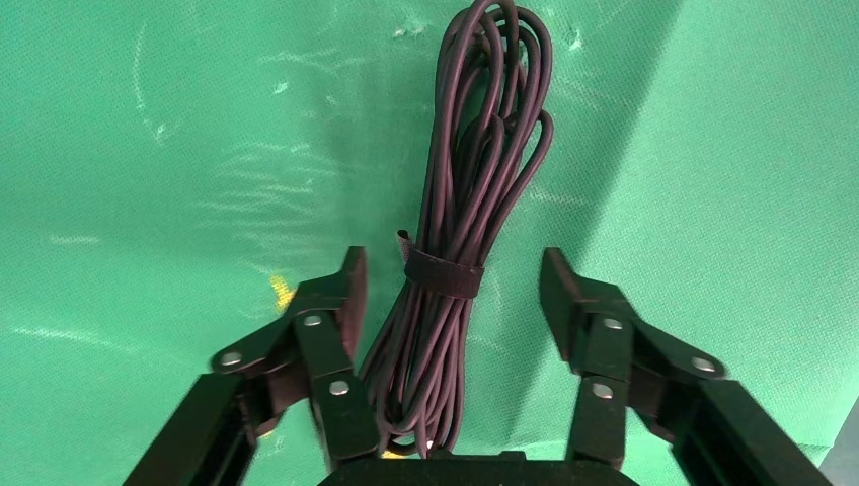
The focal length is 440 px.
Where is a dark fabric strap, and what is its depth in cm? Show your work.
Pixel: (442, 275)
Edge pixels: (402, 254), (479, 290)
Apparent size = sqrt((479 - 402)^2 + (290 - 254)^2) = 85 px
Real size: about 3.0 cm
Depth = focal length * real size / apparent size = 440 * 3.0 / 85 = 15.5 cm
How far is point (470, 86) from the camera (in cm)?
15.6
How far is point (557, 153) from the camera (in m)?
0.172
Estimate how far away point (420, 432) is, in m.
0.168
